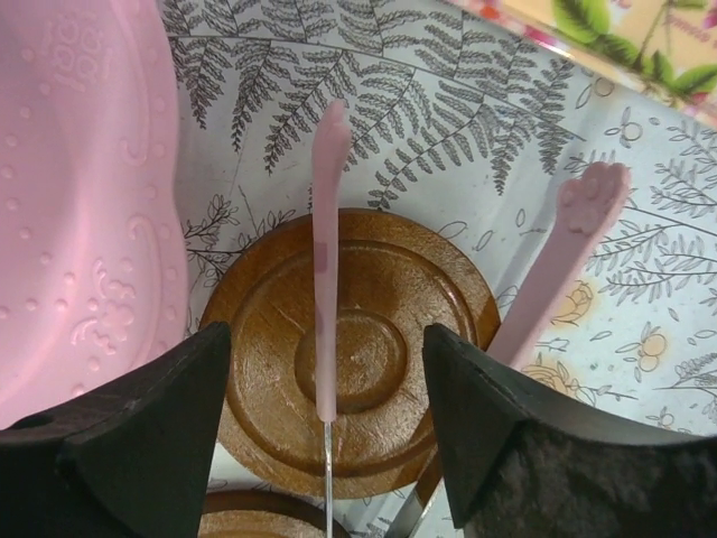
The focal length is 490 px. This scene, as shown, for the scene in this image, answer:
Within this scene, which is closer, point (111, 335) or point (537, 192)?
point (111, 335)

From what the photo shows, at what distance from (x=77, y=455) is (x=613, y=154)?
0.604 feet

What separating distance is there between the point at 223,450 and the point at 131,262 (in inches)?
3.18

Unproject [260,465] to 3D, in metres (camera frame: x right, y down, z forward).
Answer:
(-0.036, 0.072, 0.173)

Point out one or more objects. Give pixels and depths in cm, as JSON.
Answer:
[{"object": "pink-handled utensil", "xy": [328, 258], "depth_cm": 14.9}]

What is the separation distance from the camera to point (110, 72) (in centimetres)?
13.3

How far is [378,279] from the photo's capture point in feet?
0.526

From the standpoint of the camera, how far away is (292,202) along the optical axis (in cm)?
16.3

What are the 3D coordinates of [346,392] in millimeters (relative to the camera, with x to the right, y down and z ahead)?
(-4, 43, 168)

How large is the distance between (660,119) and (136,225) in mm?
182

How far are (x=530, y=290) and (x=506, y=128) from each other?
5.7 cm

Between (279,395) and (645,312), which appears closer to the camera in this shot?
(279,395)

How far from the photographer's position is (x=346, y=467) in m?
0.176

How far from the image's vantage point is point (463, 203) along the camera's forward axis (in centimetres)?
17.3

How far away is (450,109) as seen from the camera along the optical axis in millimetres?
164

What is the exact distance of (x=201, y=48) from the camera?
0.147m

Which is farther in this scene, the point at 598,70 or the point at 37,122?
the point at 598,70

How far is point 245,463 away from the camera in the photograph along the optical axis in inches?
6.80
